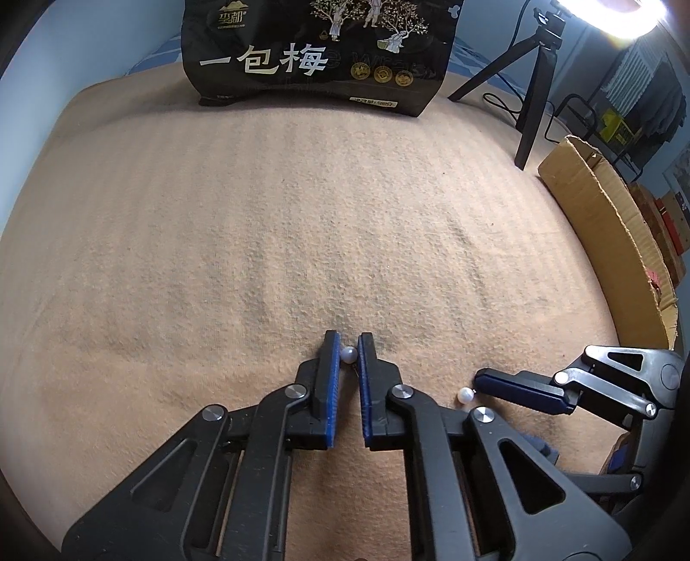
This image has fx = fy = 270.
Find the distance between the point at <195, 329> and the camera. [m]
Around 0.112 m
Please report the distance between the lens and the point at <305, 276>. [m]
Around 0.135 m
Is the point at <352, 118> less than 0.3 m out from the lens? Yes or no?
Yes
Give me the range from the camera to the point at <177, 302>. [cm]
Around 11.6 cm
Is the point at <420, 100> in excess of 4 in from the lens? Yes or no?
Yes
